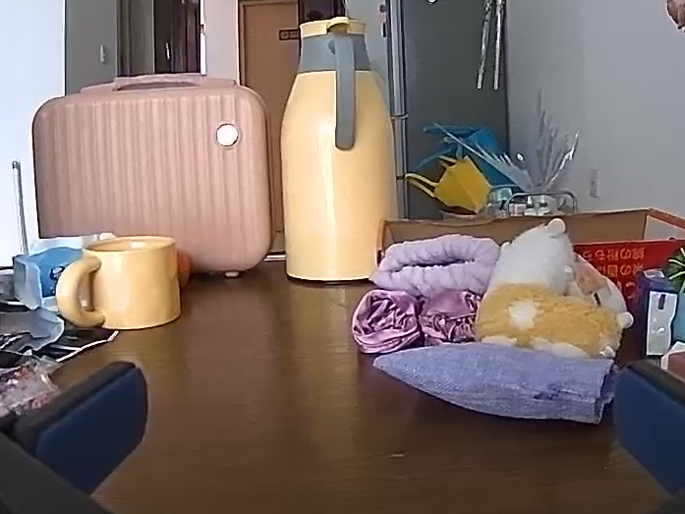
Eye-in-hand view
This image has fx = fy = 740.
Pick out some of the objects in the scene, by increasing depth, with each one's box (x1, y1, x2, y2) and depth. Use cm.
purple cloth pouch: [373, 343, 613, 424]; 42.3 cm
plush toy: [475, 218, 632, 359]; 49.7 cm
purple scrunchie: [419, 290, 480, 345]; 55.5 cm
purple scrunchie: [351, 289, 422, 355]; 57.0 cm
purple scrunchie: [372, 234, 499, 296]; 58.1 cm
yellow mug: [56, 236, 181, 329]; 66.0 cm
yellow thermos jug: [281, 18, 395, 282]; 84.6 cm
pink suitcase: [33, 75, 273, 272]; 87.5 cm

